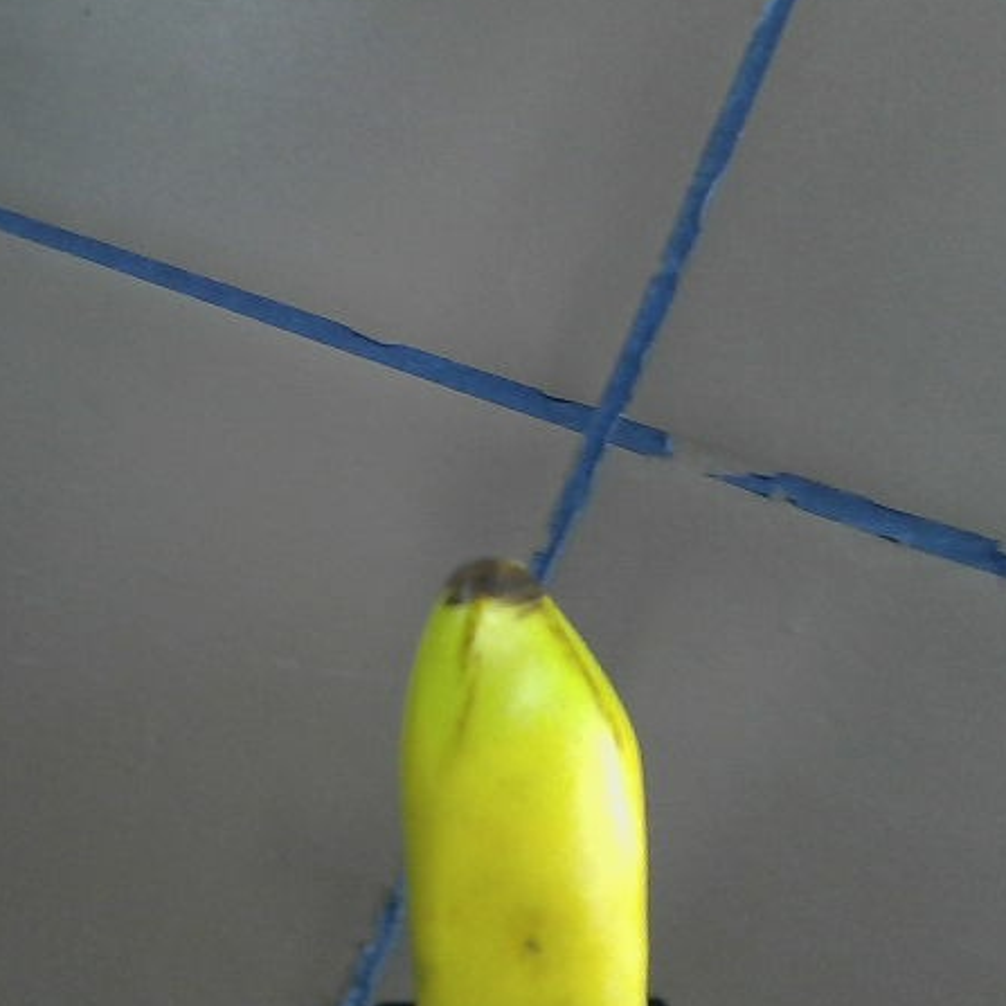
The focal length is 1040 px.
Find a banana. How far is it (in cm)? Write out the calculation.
Pixel: (523, 797)
Endpoints: (404, 808), (643, 800)
Size in the image = √((643 - 404)² + (808 - 800)²) = 239 px
Real size ≈ 2.7 cm
Depth = focal length · real size / size in the image = 1040 · 2.7 / 239 = 11.7 cm
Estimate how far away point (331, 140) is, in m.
0.445
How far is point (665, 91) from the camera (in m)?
0.387
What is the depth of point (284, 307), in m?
0.431
